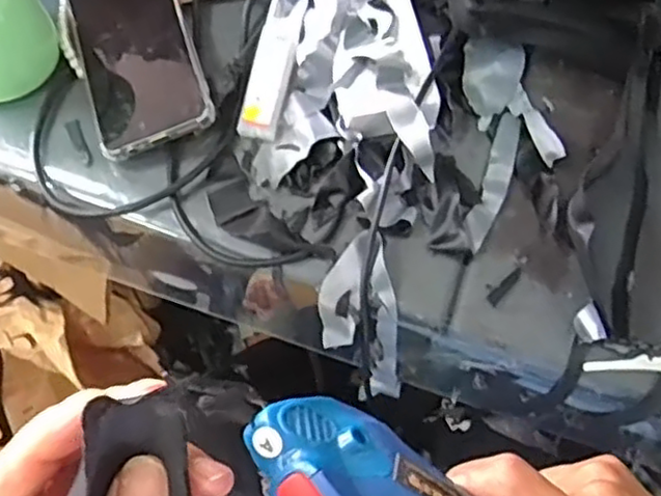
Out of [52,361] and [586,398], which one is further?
[52,361]

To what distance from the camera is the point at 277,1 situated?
49.8cm

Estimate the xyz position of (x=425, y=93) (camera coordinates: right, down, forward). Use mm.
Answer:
(63, -102, 460)

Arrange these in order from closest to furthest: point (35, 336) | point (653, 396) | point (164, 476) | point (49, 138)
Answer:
point (164, 476)
point (653, 396)
point (49, 138)
point (35, 336)

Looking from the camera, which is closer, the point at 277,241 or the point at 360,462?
the point at 360,462

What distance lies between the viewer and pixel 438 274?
454 mm

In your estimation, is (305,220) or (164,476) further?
(305,220)

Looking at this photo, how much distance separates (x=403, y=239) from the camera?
0.46 meters

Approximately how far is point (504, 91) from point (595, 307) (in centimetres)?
16.7

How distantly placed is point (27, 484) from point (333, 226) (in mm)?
274

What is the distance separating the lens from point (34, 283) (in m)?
0.93

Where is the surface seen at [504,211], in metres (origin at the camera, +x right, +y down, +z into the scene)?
(0.118, -0.025, 0.468)

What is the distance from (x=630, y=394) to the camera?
43.4cm

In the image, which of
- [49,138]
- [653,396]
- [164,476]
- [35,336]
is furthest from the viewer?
[35,336]

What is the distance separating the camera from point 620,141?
1.494 feet

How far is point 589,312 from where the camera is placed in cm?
42.9

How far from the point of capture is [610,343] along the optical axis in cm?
42.8

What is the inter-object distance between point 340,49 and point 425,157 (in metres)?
0.10

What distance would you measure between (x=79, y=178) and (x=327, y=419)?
30.7 centimetres

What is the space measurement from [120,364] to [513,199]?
2.569 ft

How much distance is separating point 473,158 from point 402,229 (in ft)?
0.26

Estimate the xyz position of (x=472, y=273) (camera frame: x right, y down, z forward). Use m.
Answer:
(0.093, 0.016, 0.453)

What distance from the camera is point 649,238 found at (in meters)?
0.43
